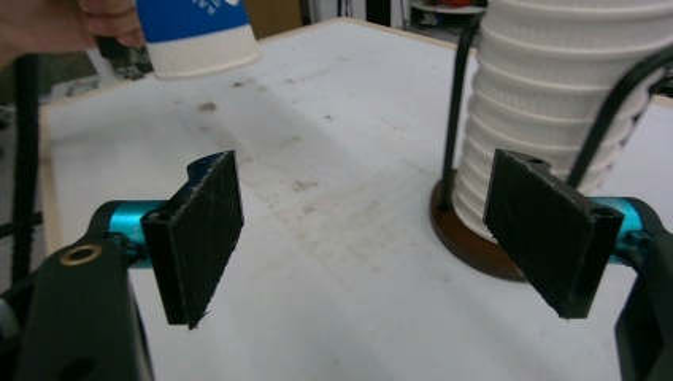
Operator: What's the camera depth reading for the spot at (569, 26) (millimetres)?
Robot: 129 mm
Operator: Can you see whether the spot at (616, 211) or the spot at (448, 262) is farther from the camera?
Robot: the spot at (448, 262)
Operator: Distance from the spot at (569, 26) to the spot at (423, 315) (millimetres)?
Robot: 150 mm
